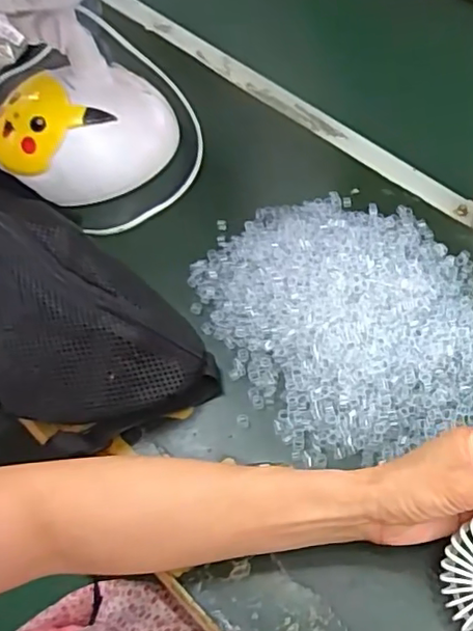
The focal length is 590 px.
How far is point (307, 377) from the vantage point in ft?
1.529

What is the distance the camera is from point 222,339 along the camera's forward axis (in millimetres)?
515

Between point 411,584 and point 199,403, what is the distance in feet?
0.702

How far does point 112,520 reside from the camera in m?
0.370

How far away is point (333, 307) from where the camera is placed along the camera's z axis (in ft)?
1.606

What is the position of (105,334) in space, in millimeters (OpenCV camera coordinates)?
(-88, 19, 455)

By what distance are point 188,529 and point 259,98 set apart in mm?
527

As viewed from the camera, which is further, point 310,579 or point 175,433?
point 175,433

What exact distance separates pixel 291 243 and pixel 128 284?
6.10 inches

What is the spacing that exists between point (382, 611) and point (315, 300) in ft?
0.826

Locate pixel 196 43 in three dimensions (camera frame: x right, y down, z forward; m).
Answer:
(-0.036, -0.322, 0.814)

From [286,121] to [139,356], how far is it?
371mm

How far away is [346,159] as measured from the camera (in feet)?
2.123

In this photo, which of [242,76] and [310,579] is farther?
[242,76]

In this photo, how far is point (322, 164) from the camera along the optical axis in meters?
0.666

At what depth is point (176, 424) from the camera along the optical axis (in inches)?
18.73

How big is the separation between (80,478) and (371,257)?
0.979ft

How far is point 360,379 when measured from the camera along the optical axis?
44.9cm

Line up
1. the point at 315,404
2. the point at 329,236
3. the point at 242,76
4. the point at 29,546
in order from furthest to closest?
the point at 242,76, the point at 329,236, the point at 315,404, the point at 29,546

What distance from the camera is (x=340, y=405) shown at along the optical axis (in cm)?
44.3

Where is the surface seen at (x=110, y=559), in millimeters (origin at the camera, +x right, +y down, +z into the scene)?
(-77, 157, 378)

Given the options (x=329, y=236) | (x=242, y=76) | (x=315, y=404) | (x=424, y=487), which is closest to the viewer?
(x=424, y=487)

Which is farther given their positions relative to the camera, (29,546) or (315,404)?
(315,404)
